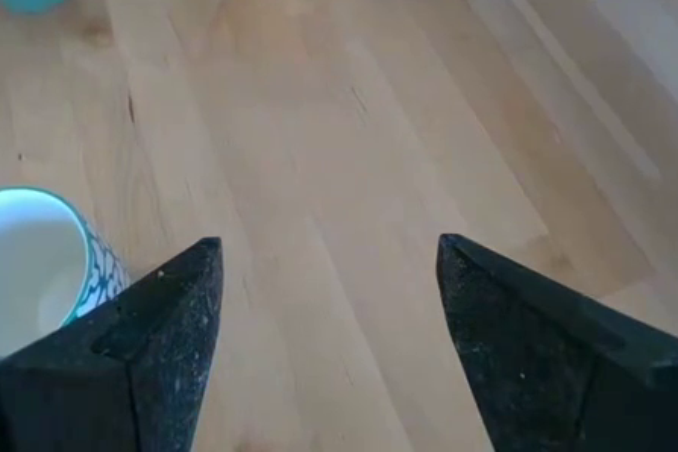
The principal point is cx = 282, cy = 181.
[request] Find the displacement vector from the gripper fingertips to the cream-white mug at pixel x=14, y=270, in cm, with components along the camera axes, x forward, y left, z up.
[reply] (12.9, 14.0, -2.6)
